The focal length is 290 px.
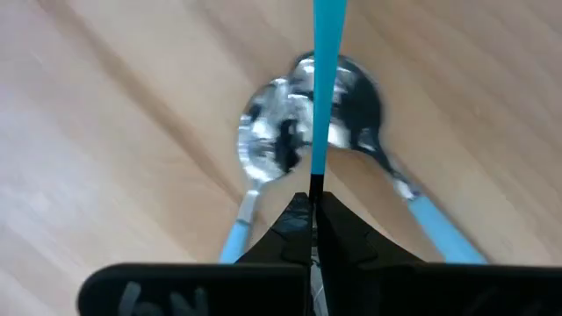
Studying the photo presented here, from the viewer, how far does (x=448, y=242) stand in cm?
11.5

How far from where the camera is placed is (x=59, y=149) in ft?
0.48

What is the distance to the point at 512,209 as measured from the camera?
109 mm

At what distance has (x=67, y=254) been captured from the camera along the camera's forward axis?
0.576 ft

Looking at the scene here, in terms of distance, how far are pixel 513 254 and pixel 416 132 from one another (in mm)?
66

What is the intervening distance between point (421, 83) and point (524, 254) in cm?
8.3

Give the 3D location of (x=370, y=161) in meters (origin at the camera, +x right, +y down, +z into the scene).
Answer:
(0.035, 0.001, 0.114)

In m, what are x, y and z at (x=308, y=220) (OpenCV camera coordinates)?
(0.007, 0.017, 0.080)

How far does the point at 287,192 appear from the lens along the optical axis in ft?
0.41

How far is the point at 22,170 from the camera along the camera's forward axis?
0.16m

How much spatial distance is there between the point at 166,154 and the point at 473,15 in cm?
13.0

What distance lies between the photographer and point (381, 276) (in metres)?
0.05

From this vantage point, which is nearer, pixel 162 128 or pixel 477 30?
pixel 477 30

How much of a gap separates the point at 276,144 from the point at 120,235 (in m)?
0.11

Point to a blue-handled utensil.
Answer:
(327,79)

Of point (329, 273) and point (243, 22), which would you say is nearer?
point (329, 273)

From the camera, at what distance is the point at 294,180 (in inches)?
4.85
